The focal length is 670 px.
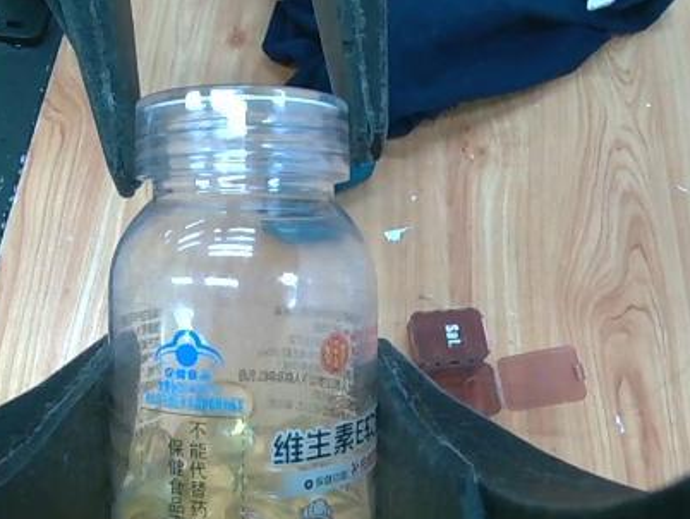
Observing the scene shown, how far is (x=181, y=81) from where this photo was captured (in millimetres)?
424

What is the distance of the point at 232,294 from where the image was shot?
104 millimetres

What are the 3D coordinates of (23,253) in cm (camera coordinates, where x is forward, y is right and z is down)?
(36.1, -18.2, -0.3)

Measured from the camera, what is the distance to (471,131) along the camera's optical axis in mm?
440

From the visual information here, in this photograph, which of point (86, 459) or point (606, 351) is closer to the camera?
point (86, 459)

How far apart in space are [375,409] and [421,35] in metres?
0.312

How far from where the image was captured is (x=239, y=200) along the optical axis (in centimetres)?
10.9

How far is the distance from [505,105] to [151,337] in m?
0.389

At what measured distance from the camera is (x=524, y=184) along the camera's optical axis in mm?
430

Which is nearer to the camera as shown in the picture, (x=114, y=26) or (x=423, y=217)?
(x=114, y=26)

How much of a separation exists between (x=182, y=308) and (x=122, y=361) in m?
0.017

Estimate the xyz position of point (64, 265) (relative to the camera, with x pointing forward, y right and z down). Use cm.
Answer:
(36.2, -15.8, 0.3)

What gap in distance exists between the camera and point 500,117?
17.65 inches

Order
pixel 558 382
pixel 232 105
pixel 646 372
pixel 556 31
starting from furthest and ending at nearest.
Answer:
pixel 556 31
pixel 646 372
pixel 558 382
pixel 232 105

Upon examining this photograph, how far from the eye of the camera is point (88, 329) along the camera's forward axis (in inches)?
13.76

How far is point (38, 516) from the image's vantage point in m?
0.086

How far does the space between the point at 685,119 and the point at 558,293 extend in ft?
0.551

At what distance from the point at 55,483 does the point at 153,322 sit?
0.028m

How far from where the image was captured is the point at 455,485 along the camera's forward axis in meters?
0.073

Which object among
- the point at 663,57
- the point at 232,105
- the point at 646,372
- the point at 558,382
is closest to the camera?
the point at 232,105

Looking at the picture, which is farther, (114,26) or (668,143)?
(668,143)

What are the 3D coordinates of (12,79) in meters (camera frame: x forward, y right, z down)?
(0.405, -0.211, -0.114)

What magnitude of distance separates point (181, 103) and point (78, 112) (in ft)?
1.096
